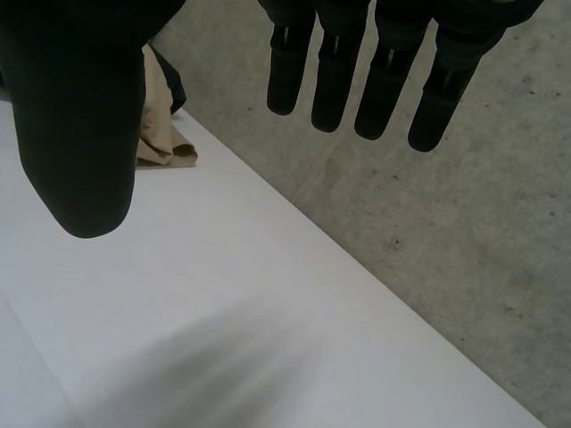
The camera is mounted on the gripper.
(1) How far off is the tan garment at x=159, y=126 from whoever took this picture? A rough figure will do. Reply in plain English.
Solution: Roughly 556 millimeters.
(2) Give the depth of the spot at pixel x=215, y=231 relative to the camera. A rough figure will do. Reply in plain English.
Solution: About 462 millimeters from the camera.
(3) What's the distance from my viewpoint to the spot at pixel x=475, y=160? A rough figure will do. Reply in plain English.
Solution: It's roughly 575 millimeters from the lens.
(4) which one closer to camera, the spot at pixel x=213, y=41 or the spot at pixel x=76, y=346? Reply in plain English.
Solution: The nearer one is the spot at pixel x=76, y=346.
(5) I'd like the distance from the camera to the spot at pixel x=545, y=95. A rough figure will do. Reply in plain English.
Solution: I'd say 526 millimeters.
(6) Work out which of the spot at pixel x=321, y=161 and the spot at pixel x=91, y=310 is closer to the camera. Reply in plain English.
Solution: The closer one is the spot at pixel x=91, y=310.
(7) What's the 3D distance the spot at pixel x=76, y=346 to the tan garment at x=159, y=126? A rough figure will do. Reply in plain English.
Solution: 394 millimeters
